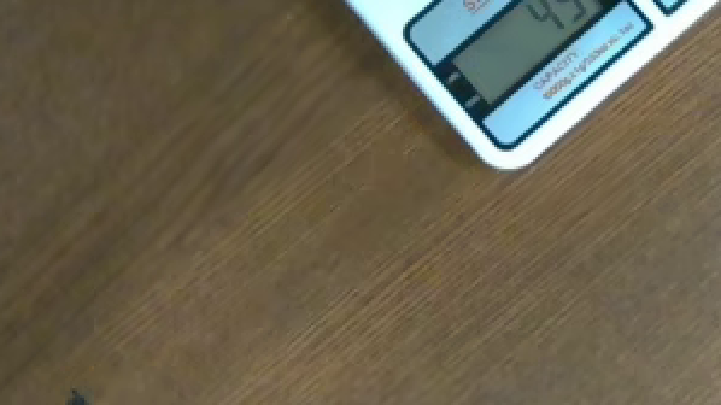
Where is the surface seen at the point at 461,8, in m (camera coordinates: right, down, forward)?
(0.035, -0.066, 0.264)

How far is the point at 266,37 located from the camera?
0.983 ft

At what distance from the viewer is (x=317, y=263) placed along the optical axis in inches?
11.32

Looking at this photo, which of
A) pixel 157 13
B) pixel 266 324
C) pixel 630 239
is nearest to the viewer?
pixel 630 239

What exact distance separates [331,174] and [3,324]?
0.132 m

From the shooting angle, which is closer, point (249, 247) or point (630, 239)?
point (630, 239)

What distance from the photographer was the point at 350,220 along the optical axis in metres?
0.287

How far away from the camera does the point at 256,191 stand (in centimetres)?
29.5

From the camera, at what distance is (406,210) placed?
0.283m

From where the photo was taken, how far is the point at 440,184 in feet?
0.923

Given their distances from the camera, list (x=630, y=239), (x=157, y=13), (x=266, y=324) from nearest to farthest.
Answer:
(x=630, y=239) < (x=266, y=324) < (x=157, y=13)

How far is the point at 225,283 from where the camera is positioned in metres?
0.294

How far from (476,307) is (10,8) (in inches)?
8.35

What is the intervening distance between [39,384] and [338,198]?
12.7 cm

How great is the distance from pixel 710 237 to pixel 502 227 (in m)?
0.073

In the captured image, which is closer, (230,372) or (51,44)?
(230,372)

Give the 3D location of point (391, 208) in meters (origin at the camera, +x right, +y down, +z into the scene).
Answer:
(0.012, 0.002, 0.284)

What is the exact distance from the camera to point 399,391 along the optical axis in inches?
10.93

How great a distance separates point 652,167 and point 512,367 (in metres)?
0.086

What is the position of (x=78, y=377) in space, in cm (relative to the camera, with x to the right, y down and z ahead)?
(-10.0, 6.3, 30.1)

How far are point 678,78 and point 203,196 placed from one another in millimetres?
178

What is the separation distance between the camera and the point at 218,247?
0.296 metres

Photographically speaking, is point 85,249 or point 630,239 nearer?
point 630,239
